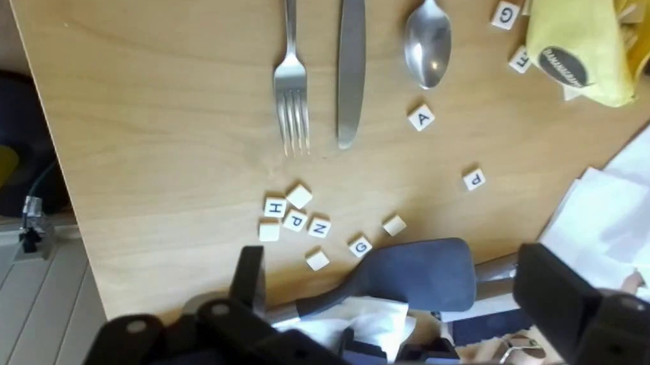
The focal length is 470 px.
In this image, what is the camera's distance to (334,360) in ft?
0.289

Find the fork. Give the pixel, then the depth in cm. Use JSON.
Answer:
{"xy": [291, 72], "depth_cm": 38.7}

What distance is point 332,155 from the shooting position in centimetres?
43.8

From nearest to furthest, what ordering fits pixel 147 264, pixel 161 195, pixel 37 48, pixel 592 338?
pixel 592 338
pixel 37 48
pixel 161 195
pixel 147 264

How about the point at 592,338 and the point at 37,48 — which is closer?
the point at 592,338

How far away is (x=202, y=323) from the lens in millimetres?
108

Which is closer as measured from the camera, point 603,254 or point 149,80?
point 149,80

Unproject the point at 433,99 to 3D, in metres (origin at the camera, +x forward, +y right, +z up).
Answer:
(0.434, 0.098, 0.075)

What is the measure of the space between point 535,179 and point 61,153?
461 millimetres

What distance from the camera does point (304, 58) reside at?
386 millimetres

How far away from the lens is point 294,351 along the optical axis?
0.090m

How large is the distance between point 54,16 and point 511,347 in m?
0.648

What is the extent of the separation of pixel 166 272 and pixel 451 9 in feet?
1.163

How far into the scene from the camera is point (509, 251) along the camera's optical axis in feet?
1.849

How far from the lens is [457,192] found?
1.629 ft

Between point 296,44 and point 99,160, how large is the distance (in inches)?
7.42

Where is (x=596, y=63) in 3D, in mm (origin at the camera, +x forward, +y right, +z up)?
(395, 218, 96)

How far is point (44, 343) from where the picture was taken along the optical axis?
94.9 centimetres
